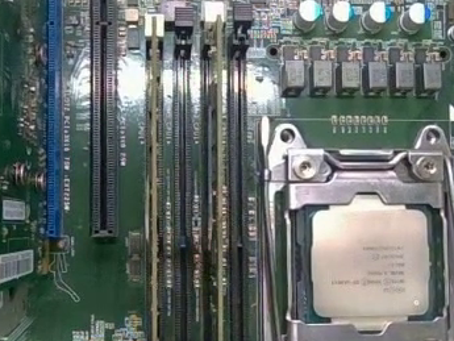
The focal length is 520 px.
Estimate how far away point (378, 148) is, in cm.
19.6
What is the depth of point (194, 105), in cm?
19.2
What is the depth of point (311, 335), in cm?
18.7
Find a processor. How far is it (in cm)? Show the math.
Location: (369, 267)
Edge pixels: (371, 195), (371, 325)
Size in pixels = 325 − 195 = 130 px
Physical size ≈ 4.7 cm
Distance = focal length × physical size ÷ size in pixels = 520 × 4.7 ÷ 130 = 18.8 cm
